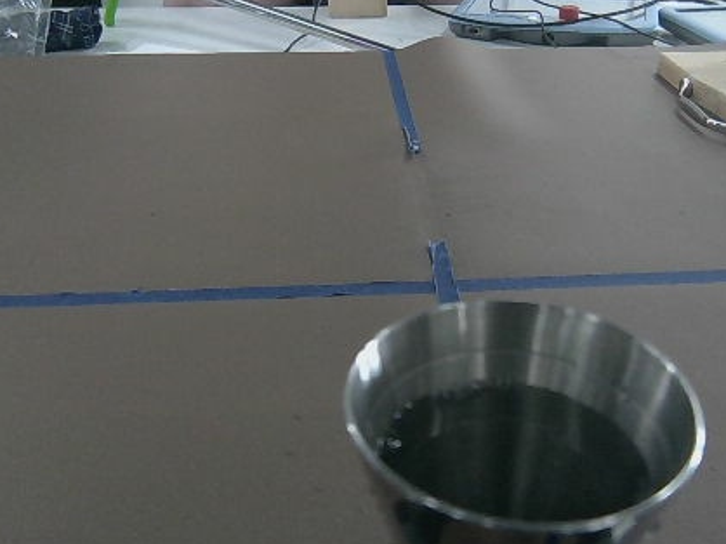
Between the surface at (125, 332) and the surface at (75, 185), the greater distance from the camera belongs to the surface at (75, 185).
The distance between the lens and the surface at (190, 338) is 33 centimeters.
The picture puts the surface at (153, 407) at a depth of 29 centimeters.
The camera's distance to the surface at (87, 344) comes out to 33 centimeters.
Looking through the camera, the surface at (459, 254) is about 39 centimeters away.
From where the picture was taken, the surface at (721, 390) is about 29 centimeters away.
